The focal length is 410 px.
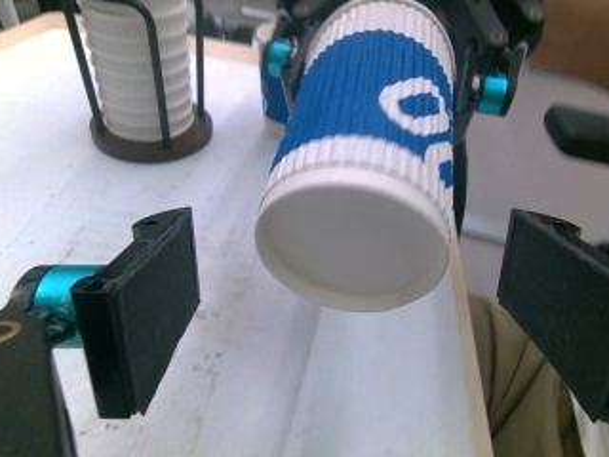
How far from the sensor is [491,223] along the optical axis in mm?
1278

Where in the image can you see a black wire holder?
[149,153]

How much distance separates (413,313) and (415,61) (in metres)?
0.180

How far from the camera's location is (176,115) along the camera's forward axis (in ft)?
1.169

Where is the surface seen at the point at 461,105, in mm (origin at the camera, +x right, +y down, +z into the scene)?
(66, -52, 172)

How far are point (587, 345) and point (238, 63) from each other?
1.766ft

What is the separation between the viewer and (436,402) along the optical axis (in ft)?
0.752

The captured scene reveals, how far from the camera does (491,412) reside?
0.336 m

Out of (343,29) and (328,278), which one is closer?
(328,278)

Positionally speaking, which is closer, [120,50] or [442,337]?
[442,337]

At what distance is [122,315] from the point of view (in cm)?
7.0

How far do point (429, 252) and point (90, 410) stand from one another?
189mm

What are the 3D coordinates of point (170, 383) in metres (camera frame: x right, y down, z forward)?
(-0.071, 0.082, 0.220)

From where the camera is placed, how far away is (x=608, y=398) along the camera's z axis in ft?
0.226

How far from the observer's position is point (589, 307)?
2.89 inches

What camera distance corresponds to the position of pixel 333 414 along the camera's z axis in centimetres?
21.9

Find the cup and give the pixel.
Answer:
[366,162]

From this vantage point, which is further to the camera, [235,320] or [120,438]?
[235,320]

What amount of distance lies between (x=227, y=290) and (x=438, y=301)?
0.143 m
